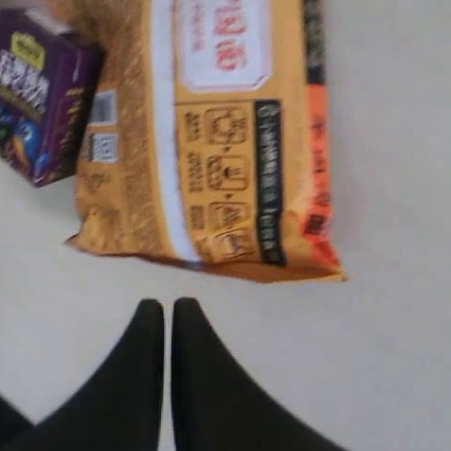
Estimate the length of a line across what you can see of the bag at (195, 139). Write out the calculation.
Real span: about 12.2 cm
Opposite edges: (83, 149), (328, 128)
Span in the image = sqrt((328 - 83)^2 + (149 - 128)^2) = 246 px
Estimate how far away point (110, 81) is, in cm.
23.0
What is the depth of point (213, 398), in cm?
7.4
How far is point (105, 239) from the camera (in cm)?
24.6
